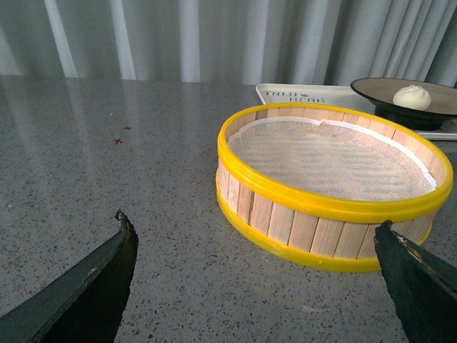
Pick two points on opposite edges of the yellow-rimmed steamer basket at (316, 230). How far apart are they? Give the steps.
Actual span ≈ 17.9 cm
Edge pixels: (219, 165), (438, 209)
Span in the image = √((438 - 219)² + (209 - 165)²) = 223 px
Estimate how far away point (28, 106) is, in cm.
51.4
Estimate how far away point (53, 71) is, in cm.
70.6
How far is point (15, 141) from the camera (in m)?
0.397
